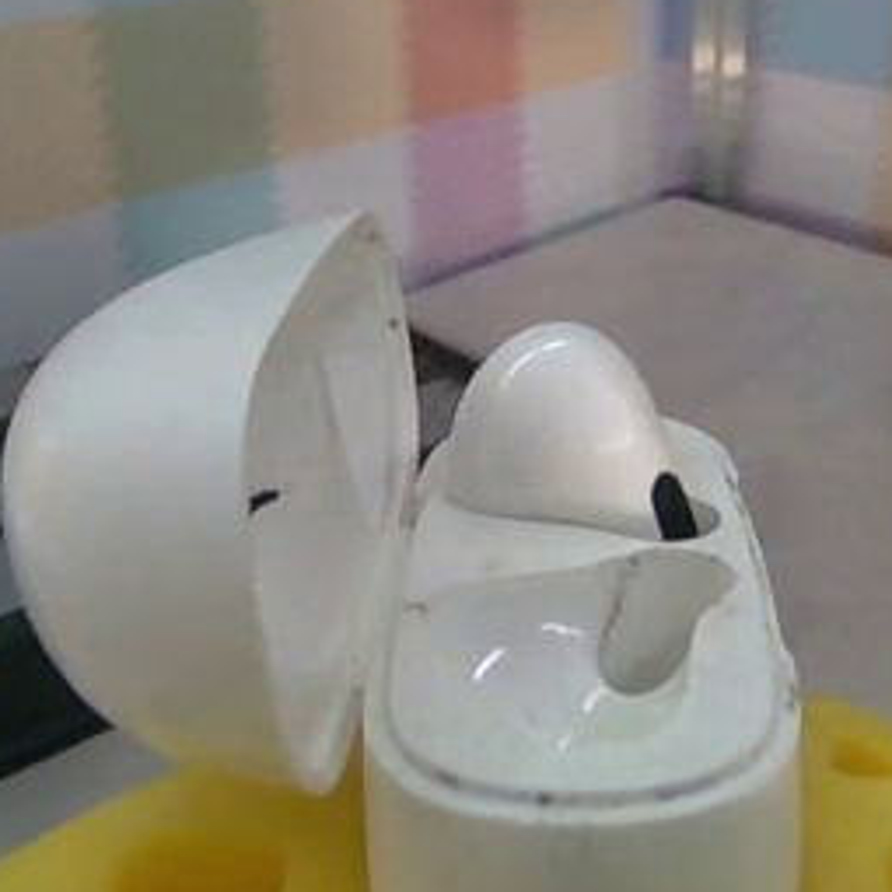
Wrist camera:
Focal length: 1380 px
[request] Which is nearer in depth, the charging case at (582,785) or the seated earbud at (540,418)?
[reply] the charging case
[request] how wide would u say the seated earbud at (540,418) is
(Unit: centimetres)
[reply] 1.2 cm
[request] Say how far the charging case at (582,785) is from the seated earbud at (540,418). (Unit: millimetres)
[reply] 27 mm
